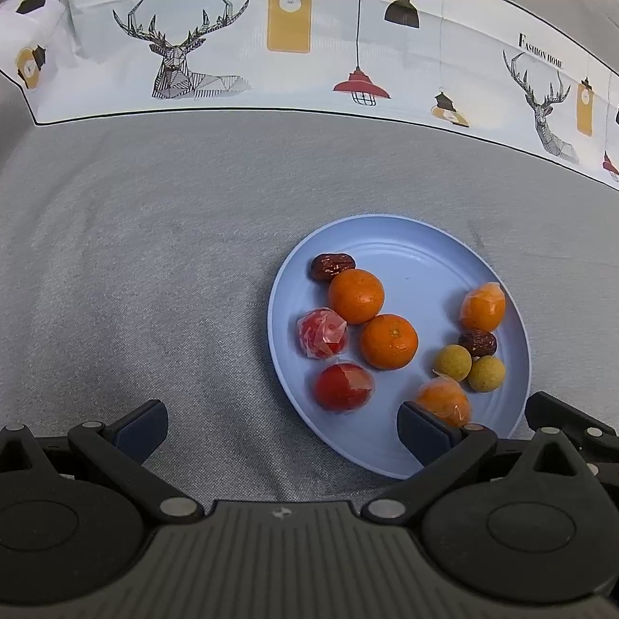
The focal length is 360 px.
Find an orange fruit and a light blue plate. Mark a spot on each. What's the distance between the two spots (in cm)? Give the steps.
Orange fruit: pixel (354, 295), depth: about 22.6 cm
Light blue plate: pixel (426, 272), depth: about 27.4 cm
Gap across the image: about 7.4 cm
Depth gap = 27.4 - 22.6 = 4.8 cm
Total distance = sqrt(gap across the image^2 + depth gap^2) = sqrt(7.4^2 + 4.8^2) = 8.8 cm
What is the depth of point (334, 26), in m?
0.37
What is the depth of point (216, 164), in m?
0.31
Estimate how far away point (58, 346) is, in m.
0.21
